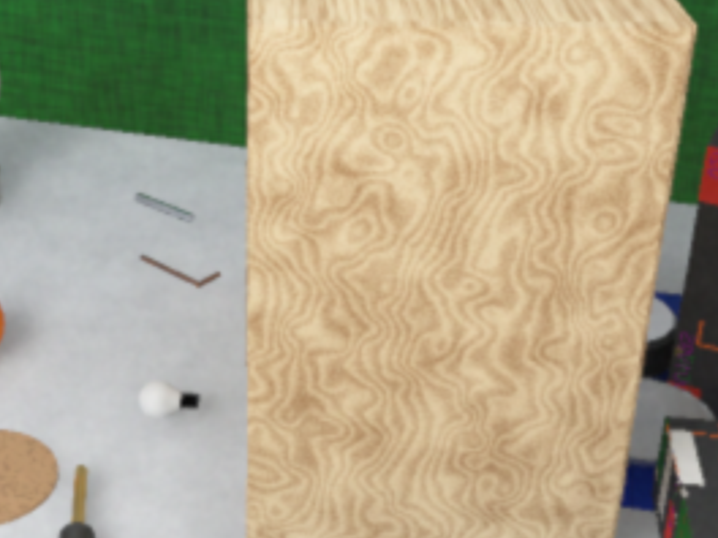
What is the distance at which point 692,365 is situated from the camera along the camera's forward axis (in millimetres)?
985

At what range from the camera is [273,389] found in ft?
2.508

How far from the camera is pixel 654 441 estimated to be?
96.6 cm

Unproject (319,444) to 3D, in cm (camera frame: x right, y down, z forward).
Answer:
(-2.2, 9.6, 78.4)

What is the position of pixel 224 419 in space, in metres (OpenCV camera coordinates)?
(-0.092, 0.103, 0.974)

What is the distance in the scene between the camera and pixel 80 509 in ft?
2.826

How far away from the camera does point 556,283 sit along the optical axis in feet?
2.439

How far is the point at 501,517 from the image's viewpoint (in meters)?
0.818

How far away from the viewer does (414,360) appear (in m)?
0.761

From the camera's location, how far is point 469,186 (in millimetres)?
711

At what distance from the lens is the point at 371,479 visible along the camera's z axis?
0.799 m
